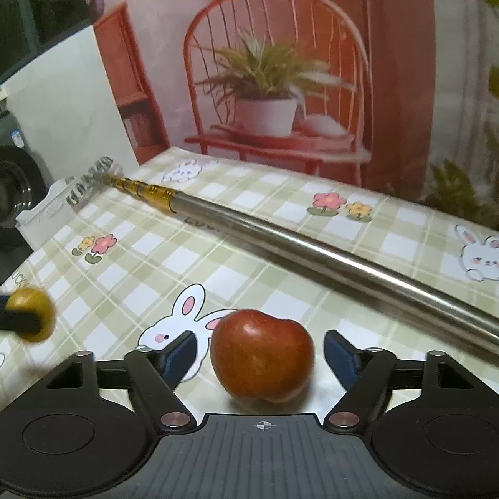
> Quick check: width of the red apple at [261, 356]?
about 6.6 cm
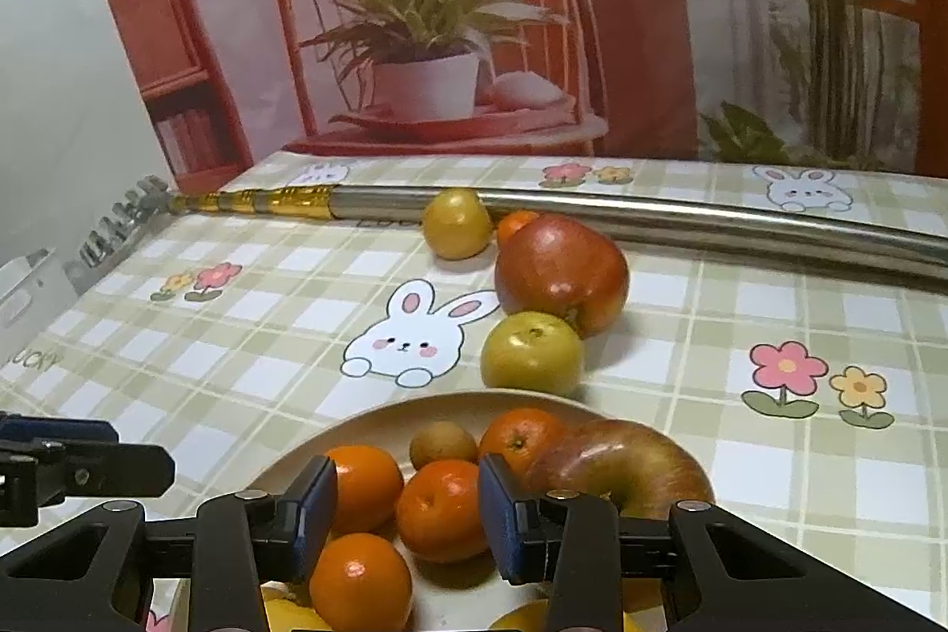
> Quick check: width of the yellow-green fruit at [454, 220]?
about 4.5 cm
